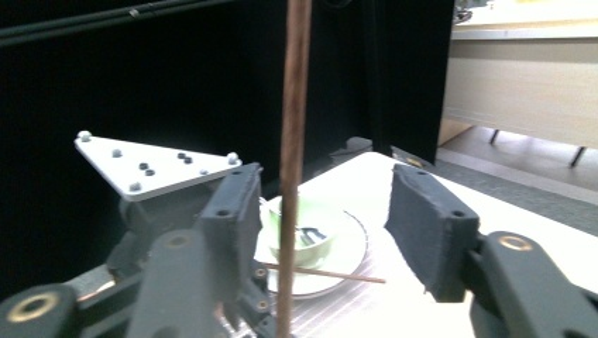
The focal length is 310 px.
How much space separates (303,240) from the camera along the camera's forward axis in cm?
44.3

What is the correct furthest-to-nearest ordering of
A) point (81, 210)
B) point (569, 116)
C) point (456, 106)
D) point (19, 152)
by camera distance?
point (456, 106)
point (569, 116)
point (81, 210)
point (19, 152)

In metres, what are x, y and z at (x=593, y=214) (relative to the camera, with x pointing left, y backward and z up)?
(-1.218, -1.258, -0.195)

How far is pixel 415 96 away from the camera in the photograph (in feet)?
4.788

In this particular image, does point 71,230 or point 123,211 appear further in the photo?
point 71,230

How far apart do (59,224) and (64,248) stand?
108 mm

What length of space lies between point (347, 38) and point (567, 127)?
105.4cm

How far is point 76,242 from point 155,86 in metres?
0.672

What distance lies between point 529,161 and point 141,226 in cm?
200.8

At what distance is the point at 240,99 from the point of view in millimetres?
1327

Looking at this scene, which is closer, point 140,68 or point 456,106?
point 140,68

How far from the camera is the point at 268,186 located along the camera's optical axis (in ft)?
5.189

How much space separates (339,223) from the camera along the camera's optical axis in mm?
404

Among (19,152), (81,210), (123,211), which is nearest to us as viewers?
(123,211)

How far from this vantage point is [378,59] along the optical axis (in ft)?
4.903

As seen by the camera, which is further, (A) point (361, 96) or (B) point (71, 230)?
(A) point (361, 96)

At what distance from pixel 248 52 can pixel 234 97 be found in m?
0.194

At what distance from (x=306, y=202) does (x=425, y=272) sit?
15.47 inches

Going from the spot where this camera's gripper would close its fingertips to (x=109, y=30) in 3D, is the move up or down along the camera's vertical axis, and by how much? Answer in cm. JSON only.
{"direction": "up", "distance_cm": 45.1}

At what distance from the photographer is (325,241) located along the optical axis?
0.373 m

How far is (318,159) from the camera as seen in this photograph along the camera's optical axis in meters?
1.763

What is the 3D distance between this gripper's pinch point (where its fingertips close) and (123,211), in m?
0.112

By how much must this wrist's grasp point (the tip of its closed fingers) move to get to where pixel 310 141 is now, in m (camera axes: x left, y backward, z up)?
(-0.061, -1.565, 0.149)

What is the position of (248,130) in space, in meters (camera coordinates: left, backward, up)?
(0.226, -1.411, 0.172)

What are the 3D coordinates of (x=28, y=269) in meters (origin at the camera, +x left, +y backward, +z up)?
(0.978, -1.106, -0.372)

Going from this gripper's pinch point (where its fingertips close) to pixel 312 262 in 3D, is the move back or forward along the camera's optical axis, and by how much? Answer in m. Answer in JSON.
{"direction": "forward", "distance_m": 0.279}

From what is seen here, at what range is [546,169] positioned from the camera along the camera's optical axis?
1.570 metres
